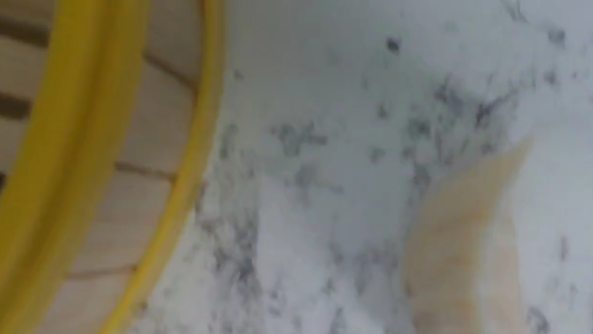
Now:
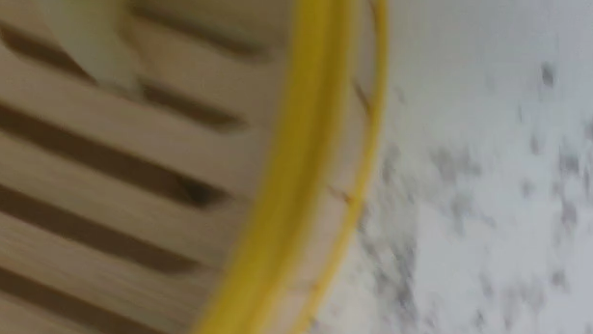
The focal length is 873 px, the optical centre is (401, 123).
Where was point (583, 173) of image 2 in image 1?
[435, 134]
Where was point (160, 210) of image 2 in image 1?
out of view
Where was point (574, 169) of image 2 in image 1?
[424, 132]
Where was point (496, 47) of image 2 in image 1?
[331, 12]
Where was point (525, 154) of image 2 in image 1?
[372, 122]
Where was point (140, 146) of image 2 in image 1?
out of view
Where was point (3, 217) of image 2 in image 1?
out of view
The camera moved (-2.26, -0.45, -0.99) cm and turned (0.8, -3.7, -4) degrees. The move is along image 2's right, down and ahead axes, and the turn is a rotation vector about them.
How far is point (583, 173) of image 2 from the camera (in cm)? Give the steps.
In image 1: (435, 134)
Lens distortion: small
With the camera's turn undone = (435, 134) rotated by (-0.8, 3.7, 4) degrees = (490, 151)
Shift in x = 490 - 583 = -93 px
Pixels from centre = 490 - 401 = 89 px
Depth = (focal length * move right - pixels from centre * move ahead) / shift = (873 * (-2.26) - 89 * (-0.99)) / (-93) = (-1972.98 - (-88.11)) / (-93) = -1884.87 / (-93) = 20.3 cm
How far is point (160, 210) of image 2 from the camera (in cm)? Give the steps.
In image 1: out of view, so can't triangulate
Depth ≈ 17.0 cm
